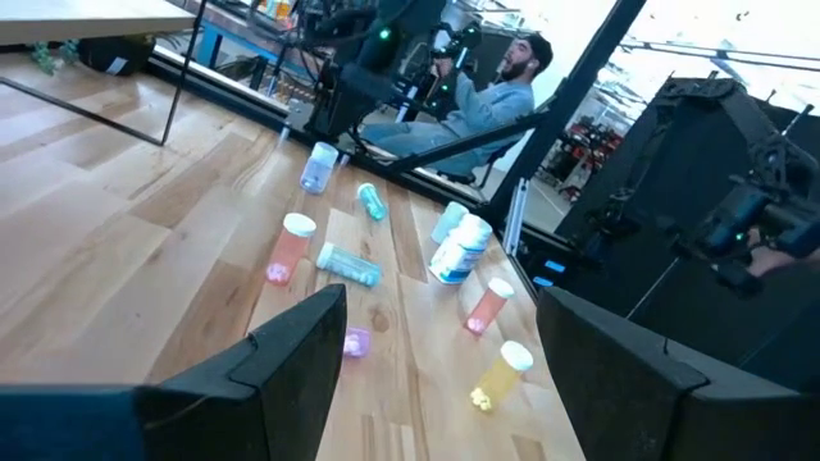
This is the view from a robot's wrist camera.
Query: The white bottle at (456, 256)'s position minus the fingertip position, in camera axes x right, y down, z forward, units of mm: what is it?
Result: (43, 8, 396)
